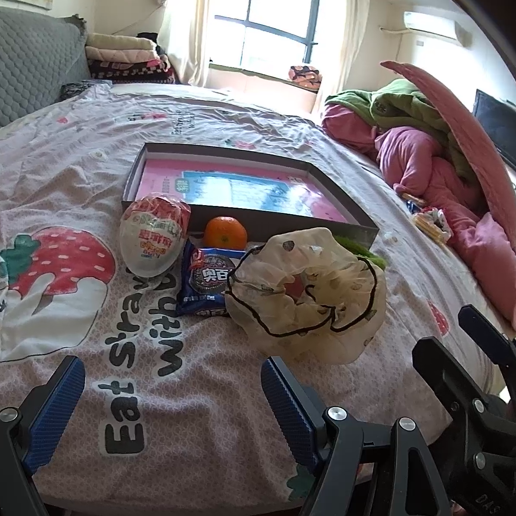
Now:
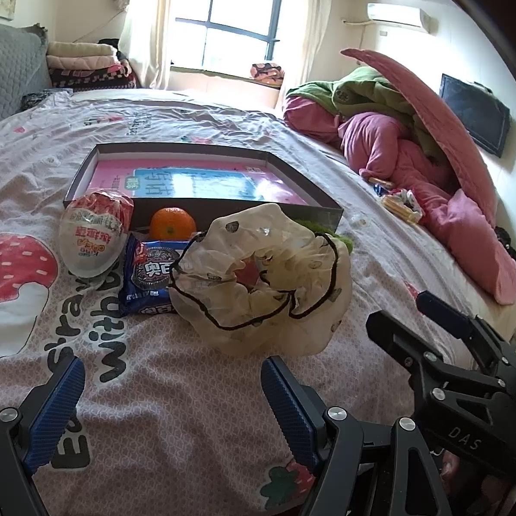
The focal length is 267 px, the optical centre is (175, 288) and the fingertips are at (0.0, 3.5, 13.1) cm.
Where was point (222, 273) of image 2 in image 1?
[274, 285]
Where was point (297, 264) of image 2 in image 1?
[341, 284]
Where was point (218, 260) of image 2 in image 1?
[272, 273]
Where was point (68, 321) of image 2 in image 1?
[129, 317]
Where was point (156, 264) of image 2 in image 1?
[212, 271]
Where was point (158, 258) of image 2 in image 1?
[214, 265]
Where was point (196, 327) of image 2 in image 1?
[247, 331]
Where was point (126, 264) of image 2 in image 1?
[184, 267]
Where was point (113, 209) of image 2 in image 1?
[175, 215]
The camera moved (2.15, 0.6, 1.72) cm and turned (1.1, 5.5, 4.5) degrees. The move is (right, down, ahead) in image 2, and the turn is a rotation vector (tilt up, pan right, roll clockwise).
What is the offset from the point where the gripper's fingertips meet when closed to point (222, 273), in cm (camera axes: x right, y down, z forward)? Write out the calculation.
In image 1: (274, 285)
Lens distortion: too large to triangulate
Depth ≈ 15.8 cm
Right of the camera = (x - centre x) * depth / focal length = (222 - 175) * 15.8 / 267 = 2.8 cm
Down from the camera = (y - centre y) * depth / focal length = (273 - 288) * 15.8 / 267 = -0.9 cm
From the fingertips = (right, down, depth) - fingertips = (2.8, -0.9, 15.8) - (0.0, 3.5, 13.1) = (2.8, -4.4, 2.7) cm
Between the fingers? no
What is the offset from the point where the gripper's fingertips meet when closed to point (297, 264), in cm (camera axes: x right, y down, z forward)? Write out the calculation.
In image 1: (341, 284)
Lens distortion: noticeable, but triangulation still works here
Corrected for the turn = (341, 284) rotated by (-1.1, -5.5, -4.5) degrees = (307, 278)
Disparity in y = 278 - 264 = 14 px
Pixels from centre = 278 - 288 = -10 px
Depth = (focal length * move down - pixels from centre * move ahead) / disparity = (267 * 0.6 - (-10) * 1.72) / 14 = (160.2 - (-17.2)) / 14 = 177.4 / 14 = 12.7 cm
Right of the camera ≈ 6.2 cm
Down from the camera ≈ -1.2 cm
From the fingertips = (right, down, depth) - fingertips = (6.2, -1.2, 12.7) - (0.0, 3.5, 13.1) = (6.2, -4.7, -0.4) cm
Between the fingers? no
